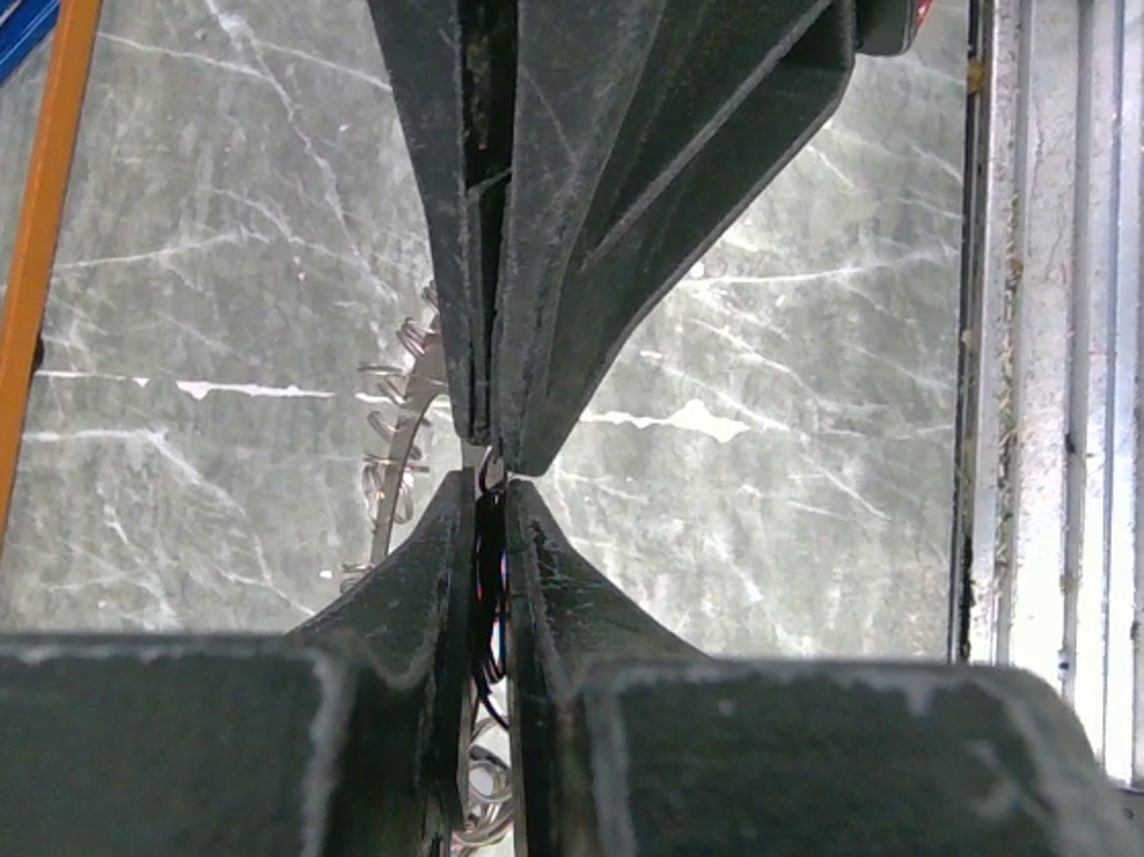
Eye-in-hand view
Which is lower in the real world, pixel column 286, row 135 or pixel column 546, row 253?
Pixel column 286, row 135 is lower.
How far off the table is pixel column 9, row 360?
Its height is 0.9 in.
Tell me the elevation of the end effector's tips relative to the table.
The tips are 11.2 in up.
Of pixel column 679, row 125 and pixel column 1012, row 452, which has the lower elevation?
It's pixel column 1012, row 452.
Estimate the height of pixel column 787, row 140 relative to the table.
Its height is 12.3 in.
